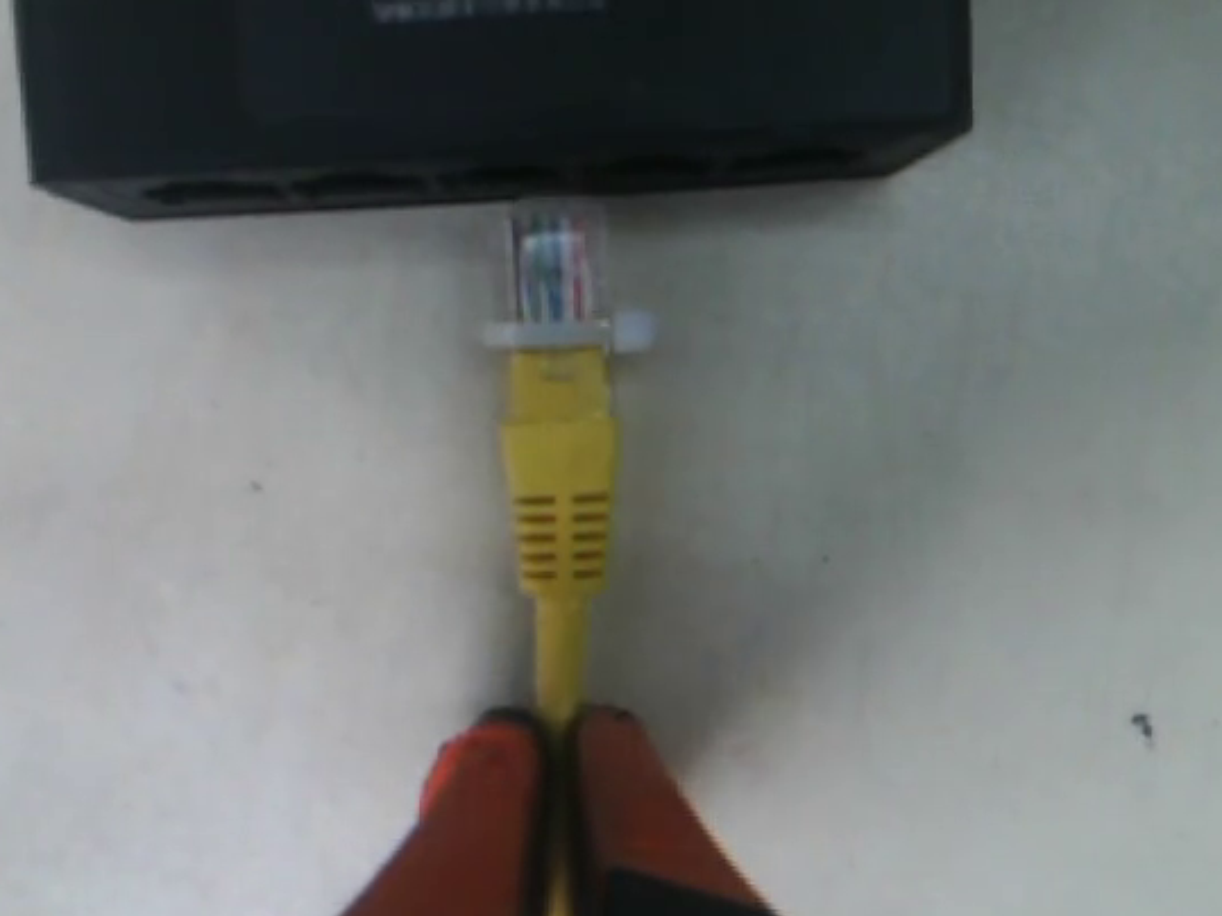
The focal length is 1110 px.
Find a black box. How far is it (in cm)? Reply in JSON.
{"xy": [171, 107], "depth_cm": 9.6}
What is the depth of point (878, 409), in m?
0.123
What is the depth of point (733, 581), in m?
0.124
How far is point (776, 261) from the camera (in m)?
0.121
